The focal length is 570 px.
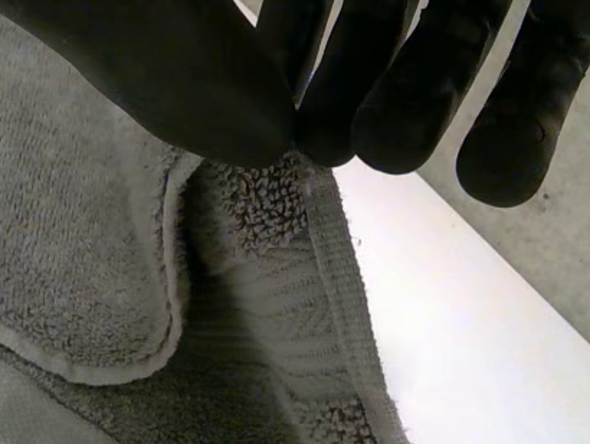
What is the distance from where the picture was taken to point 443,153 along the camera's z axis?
622 millimetres

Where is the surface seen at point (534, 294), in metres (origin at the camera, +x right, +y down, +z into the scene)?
(0.248, 0.075, 0.576)

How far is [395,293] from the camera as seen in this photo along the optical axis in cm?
41.5

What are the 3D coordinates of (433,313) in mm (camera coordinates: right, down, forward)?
(105, 69, 427)

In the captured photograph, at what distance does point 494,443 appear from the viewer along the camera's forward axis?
0.35 metres

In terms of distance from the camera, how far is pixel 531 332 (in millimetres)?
501

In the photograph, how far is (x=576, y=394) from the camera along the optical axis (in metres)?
0.46

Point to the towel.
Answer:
(284, 303)

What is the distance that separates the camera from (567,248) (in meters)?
0.56

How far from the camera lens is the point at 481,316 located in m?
0.47

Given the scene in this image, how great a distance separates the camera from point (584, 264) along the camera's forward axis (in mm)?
557
